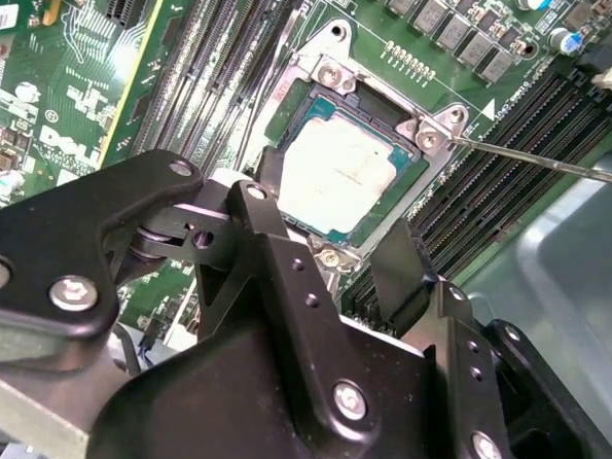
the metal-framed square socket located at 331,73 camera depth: 150mm.
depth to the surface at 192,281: 215mm.
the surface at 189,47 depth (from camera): 149mm.
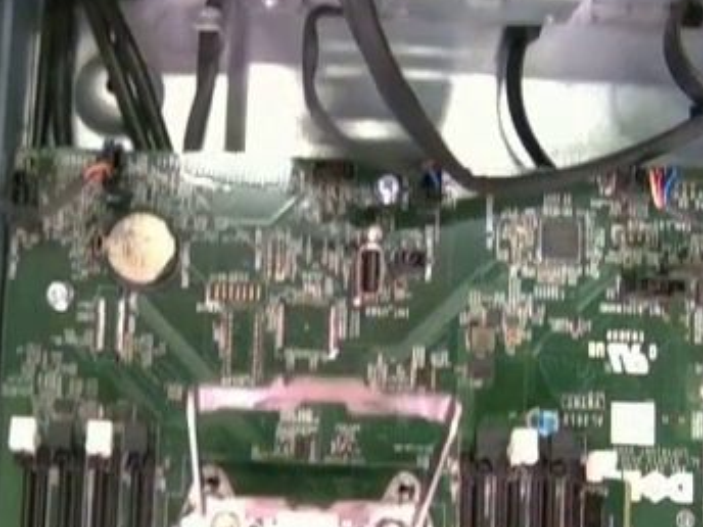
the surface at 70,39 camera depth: 263mm.
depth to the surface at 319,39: 269mm.
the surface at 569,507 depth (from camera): 231mm.
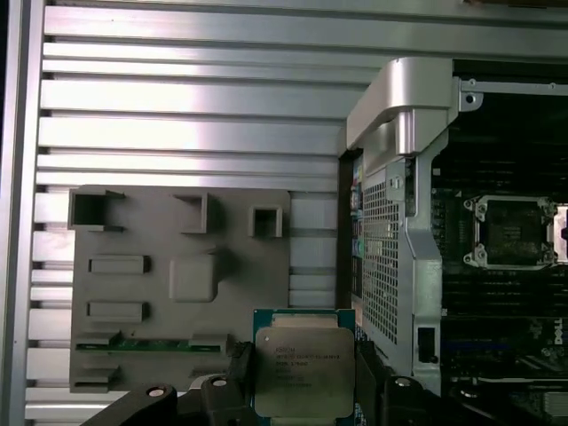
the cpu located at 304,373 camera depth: 149mm.
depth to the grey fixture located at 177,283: 219mm.
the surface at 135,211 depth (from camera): 359mm.
